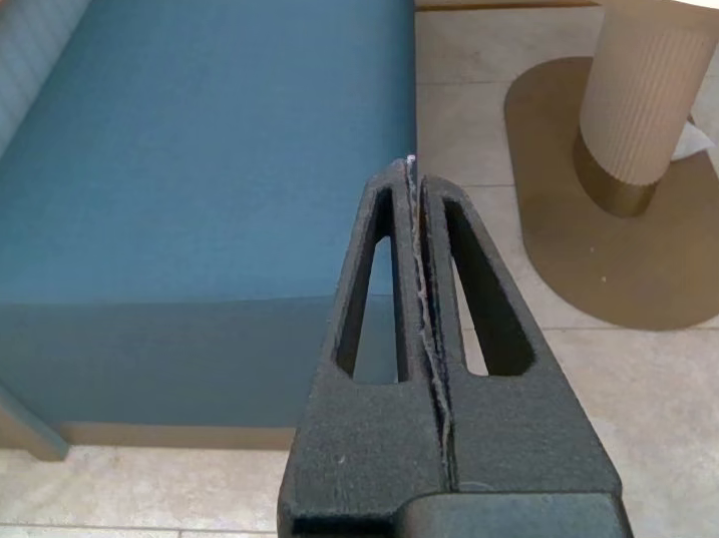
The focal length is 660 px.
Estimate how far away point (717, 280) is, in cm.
106.8
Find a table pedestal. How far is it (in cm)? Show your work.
Pixel: (636, 252)
Edges: (603, 28), (647, 328)
Apparent span = √((647 − 603)² + (328 − 28)²) = 303 px
Physical span ≈ 48.4 cm
Distance from the camera = focal length × physical span / apparent span = 660 × 48.4 / 303 = 105.4 cm
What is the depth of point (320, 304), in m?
0.63
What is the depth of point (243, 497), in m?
0.91
